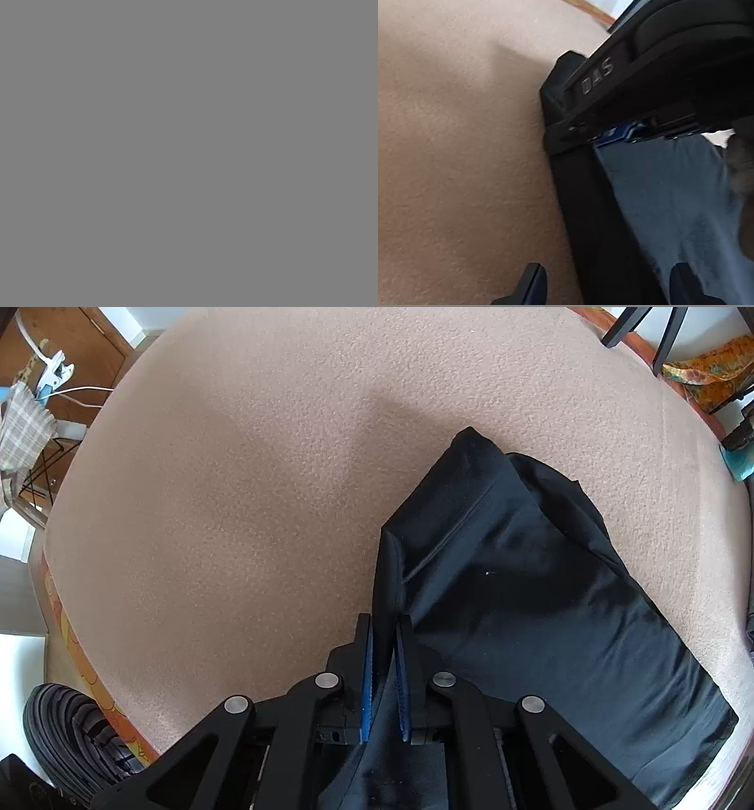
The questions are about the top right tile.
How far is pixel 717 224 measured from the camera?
0.780ft

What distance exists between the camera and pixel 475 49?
0.255 m

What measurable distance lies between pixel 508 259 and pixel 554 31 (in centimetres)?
29.2

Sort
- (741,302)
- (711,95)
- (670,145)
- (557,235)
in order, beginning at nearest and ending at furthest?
(711,95) < (557,235) < (741,302) < (670,145)

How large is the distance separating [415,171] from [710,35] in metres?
0.146

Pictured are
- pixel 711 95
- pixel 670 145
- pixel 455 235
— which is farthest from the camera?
pixel 670 145

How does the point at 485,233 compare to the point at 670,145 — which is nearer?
the point at 485,233

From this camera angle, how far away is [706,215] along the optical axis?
23.8 centimetres

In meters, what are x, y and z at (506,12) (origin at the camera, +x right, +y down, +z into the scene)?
(-0.072, -0.162, 0.333)

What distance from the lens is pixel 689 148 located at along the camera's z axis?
0.267 meters

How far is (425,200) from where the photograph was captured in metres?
0.144

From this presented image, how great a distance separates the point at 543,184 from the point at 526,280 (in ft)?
0.296

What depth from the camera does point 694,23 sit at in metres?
0.073

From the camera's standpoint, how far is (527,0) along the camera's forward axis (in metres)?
0.393

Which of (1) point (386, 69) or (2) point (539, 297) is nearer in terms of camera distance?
(2) point (539, 297)

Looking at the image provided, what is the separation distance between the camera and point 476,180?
167 millimetres

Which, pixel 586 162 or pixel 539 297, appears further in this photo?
pixel 586 162

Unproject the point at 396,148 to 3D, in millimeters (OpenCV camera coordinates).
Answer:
(-93, -5, 155)

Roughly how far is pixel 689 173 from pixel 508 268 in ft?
0.584

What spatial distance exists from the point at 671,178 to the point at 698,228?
4.5 centimetres

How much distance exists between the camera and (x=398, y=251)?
120mm

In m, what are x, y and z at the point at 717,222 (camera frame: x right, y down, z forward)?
(0.128, 0.058, 0.239)

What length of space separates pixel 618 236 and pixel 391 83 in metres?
0.171
